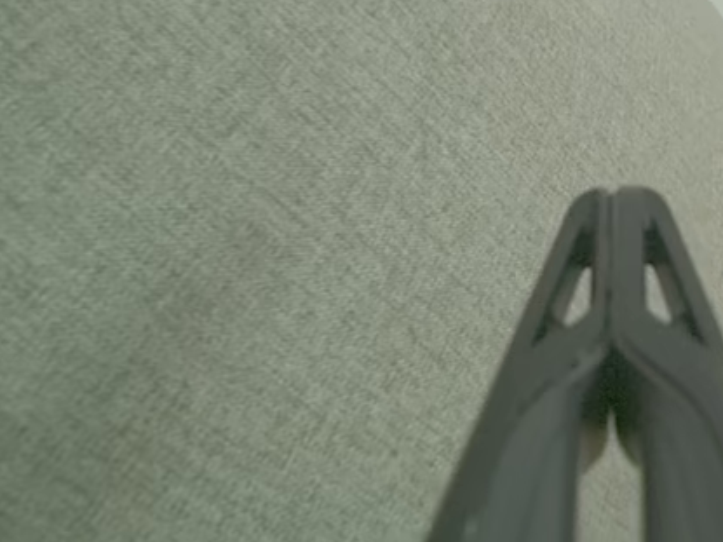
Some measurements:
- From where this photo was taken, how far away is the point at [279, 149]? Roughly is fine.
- 17cm
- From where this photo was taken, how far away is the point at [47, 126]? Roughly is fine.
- 14cm
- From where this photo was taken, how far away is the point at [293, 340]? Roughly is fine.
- 16cm
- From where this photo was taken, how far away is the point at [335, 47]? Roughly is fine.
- 19cm
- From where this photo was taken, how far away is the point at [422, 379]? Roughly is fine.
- 18cm
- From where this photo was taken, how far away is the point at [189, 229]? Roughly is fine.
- 15cm
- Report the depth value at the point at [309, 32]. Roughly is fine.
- 19cm
